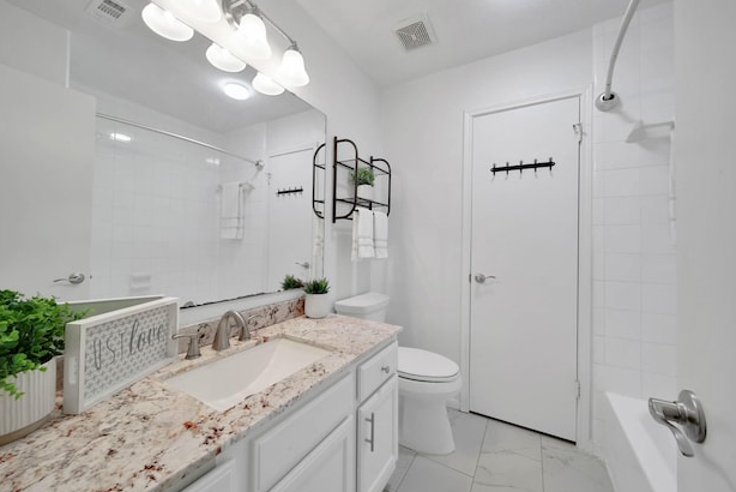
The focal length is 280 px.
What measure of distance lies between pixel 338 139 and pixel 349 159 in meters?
0.17

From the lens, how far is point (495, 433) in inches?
69.4

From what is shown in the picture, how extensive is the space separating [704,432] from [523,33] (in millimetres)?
2069

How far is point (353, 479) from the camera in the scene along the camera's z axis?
1025 millimetres

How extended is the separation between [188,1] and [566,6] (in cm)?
182

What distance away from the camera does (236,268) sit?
1262mm

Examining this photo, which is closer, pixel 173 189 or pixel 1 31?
pixel 1 31

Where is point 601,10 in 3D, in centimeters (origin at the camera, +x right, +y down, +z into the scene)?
(127, -128, 153)

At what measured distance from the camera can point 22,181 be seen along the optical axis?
28.0 inches

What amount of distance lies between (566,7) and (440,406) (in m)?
2.29

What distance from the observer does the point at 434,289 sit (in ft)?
6.88

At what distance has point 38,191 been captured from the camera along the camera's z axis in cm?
74

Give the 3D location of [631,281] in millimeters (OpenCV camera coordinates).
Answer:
(1425, 193, 1524)

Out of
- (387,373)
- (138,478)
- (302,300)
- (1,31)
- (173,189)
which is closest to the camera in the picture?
(138,478)

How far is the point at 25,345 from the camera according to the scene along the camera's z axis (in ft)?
1.94

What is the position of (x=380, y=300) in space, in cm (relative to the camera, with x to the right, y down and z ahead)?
(9, 37, 192)

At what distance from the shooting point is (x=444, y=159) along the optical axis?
206 cm

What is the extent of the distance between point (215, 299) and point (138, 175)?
0.52 metres

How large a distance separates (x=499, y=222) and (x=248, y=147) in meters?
1.57

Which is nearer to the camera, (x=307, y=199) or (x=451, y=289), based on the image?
(x=307, y=199)

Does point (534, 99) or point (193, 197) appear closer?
point (193, 197)

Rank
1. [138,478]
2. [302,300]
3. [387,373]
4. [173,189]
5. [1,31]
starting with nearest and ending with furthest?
[138,478]
[1,31]
[173,189]
[387,373]
[302,300]

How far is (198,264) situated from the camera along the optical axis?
1121 mm
